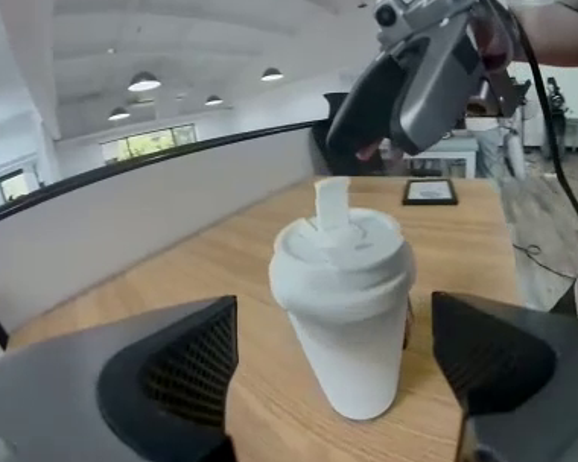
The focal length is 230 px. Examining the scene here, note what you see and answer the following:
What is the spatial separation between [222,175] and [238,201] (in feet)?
0.37

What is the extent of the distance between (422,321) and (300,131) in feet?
3.22

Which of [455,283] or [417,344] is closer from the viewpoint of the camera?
[417,344]

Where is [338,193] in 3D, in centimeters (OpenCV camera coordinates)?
(2.6, -2.0, 12.0)

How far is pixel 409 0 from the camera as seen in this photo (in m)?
0.10

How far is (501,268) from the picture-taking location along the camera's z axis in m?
0.28

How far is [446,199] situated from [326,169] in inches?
29.81

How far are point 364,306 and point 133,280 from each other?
1.989ft

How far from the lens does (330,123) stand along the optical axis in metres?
1.09

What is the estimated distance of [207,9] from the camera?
325.4cm

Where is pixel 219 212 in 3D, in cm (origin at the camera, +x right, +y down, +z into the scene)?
(-24.1, -6.2, 80.3)

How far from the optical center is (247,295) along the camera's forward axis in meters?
0.42

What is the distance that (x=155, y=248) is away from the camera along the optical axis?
66.4 centimetres

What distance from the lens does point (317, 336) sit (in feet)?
0.42

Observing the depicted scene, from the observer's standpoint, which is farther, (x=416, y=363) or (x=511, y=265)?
(x=511, y=265)

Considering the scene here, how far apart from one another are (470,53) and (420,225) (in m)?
0.45

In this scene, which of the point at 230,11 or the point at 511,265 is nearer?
the point at 511,265

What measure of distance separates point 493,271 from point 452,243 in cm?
10.5

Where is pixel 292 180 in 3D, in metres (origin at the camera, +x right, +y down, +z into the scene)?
(0.014, -0.236, 1.054)

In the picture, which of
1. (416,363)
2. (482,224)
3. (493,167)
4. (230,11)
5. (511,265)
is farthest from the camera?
(230,11)

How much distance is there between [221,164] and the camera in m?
0.78

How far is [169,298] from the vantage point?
45.1cm

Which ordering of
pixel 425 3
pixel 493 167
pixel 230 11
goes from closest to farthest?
pixel 425 3
pixel 493 167
pixel 230 11
